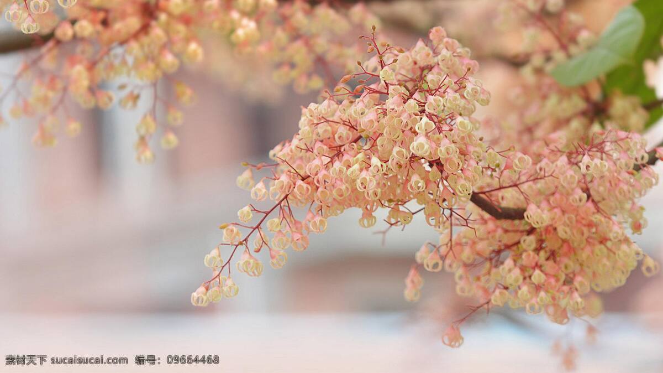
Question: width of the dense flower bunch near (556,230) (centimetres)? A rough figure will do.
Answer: 10 cm

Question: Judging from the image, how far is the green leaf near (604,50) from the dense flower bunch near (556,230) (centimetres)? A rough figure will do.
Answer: 13 cm

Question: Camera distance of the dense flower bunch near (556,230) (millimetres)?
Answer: 454 mm

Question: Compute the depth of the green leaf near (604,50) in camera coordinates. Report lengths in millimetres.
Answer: 536 mm

